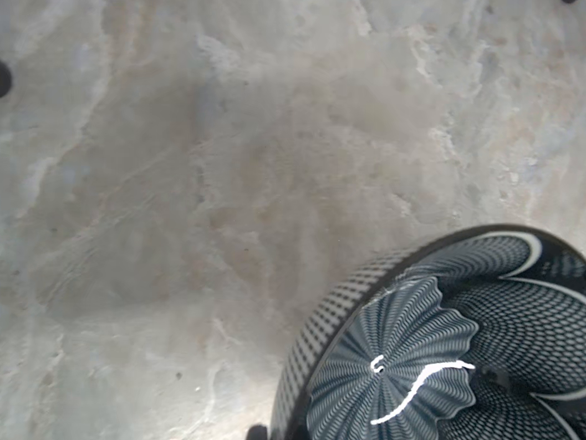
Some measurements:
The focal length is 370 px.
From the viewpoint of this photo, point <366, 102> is 7.7 inches away.
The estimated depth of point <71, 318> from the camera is 6.2 inches.
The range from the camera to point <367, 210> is 7.7 inches.
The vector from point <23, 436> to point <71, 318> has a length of 1.9 inches.
